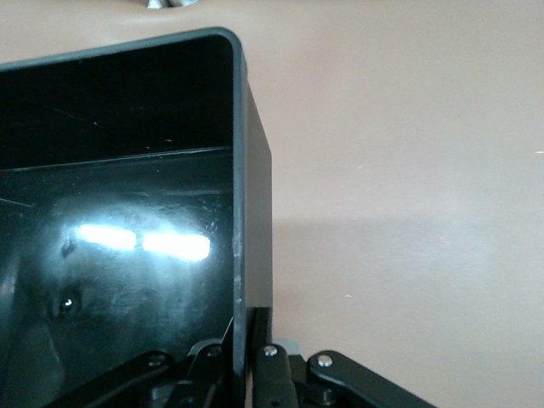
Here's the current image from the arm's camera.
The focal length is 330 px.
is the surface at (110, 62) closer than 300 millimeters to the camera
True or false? True
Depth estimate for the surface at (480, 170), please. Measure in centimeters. 38.2 centimeters
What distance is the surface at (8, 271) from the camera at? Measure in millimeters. 245 millimeters
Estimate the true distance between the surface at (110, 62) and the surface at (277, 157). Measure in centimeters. 28.8 centimeters
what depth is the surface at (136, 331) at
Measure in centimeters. 22.2 centimeters
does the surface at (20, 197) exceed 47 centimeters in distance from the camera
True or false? False
